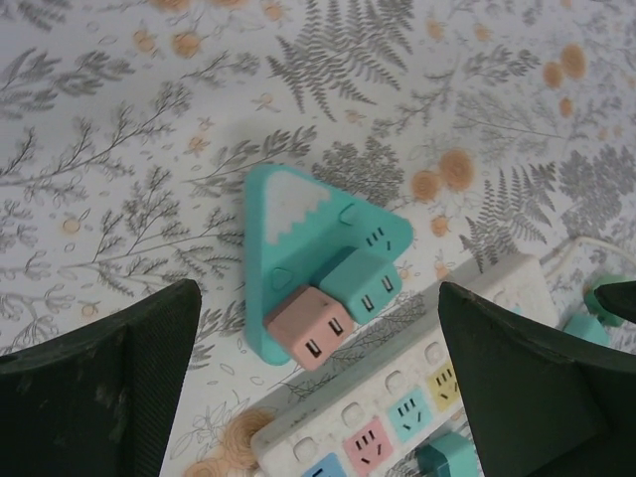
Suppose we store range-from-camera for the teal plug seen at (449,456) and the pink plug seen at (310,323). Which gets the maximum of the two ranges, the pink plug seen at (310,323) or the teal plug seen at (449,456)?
the teal plug
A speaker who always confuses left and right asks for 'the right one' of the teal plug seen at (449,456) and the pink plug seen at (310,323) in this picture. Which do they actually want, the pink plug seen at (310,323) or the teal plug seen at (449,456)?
the pink plug
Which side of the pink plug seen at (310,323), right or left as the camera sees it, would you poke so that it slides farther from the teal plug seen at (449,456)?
right
